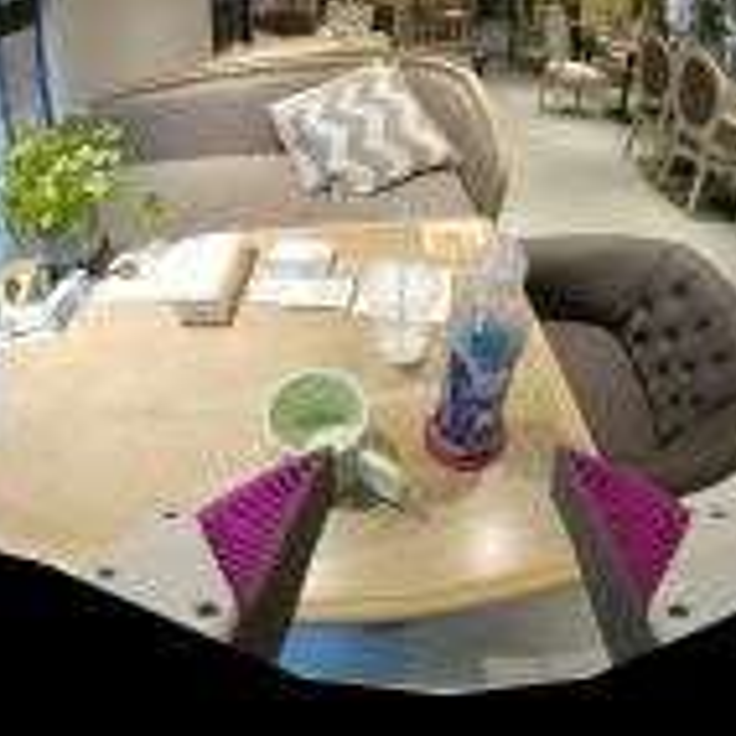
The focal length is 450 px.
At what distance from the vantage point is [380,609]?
0.364m

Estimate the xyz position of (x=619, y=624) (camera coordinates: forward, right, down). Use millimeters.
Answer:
(74, 49, 59)

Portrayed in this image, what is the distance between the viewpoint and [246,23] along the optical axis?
3.435 m

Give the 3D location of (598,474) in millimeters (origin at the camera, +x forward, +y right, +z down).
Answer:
(121, 67, 35)

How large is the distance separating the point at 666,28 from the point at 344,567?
742.4 centimetres

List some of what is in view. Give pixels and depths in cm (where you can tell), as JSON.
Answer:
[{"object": "clear glass", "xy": [406, 308]}, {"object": "clear water bottle", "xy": [484, 349]}, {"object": "potted plant", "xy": [64, 189]}, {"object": "light wooden table", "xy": [126, 443], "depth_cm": 48.9}, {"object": "pale green mug", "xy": [329, 422], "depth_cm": 48.7}, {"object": "patterned cushion", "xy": [365, 126], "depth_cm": 122.8}]

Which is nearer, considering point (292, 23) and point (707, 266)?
point (707, 266)

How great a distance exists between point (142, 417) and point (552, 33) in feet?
13.399

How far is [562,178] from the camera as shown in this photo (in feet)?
7.750

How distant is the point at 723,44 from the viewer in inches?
135.10

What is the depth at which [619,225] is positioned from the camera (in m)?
1.995

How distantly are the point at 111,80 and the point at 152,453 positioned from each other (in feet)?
7.632

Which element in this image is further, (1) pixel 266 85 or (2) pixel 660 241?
(1) pixel 266 85

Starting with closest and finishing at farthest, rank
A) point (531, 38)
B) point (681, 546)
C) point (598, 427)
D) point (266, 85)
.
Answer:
point (681, 546)
point (598, 427)
point (266, 85)
point (531, 38)

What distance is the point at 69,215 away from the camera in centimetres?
62.2

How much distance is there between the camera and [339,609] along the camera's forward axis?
36.7 cm

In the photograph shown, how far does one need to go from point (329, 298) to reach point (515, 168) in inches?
92.42

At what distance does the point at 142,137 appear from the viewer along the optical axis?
1.476m
